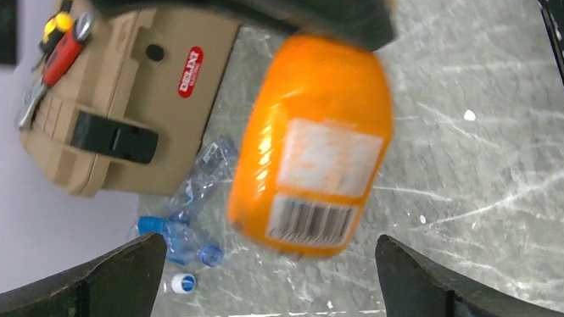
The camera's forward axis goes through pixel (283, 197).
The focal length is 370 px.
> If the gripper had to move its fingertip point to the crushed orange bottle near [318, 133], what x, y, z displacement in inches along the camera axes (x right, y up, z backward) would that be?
(0.8, 1.7, 0.3)
